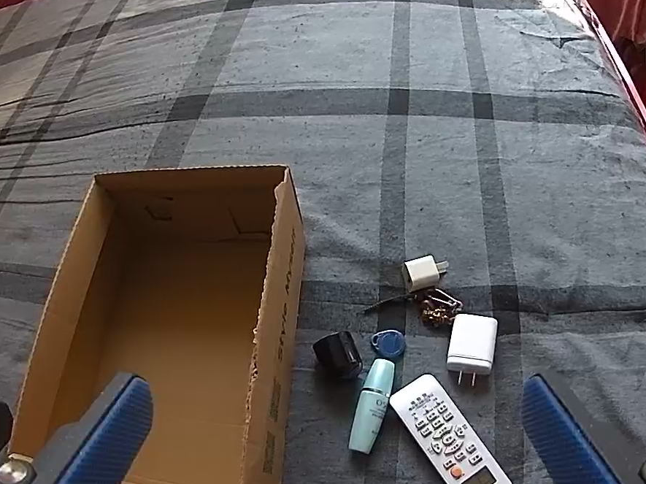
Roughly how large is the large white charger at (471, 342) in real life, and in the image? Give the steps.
Real size ≈ 5.7 cm
Opposite edges: (467, 375), (476, 314)
Apparent size = √((476 − 467)² + (375 − 314)²) = 62 px
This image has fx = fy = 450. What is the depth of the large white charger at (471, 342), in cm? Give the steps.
Distance = focal length × real size ÷ apparent size = 450 × 5.7 ÷ 62 = 41.4 cm
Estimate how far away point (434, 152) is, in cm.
53.4
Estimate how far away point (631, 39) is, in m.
1.036
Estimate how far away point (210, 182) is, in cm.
41.7
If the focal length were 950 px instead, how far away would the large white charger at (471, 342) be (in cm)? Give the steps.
Distance = focal length × real size ÷ apparent size = 950 × 5.7 ÷ 62 = 87.3 cm
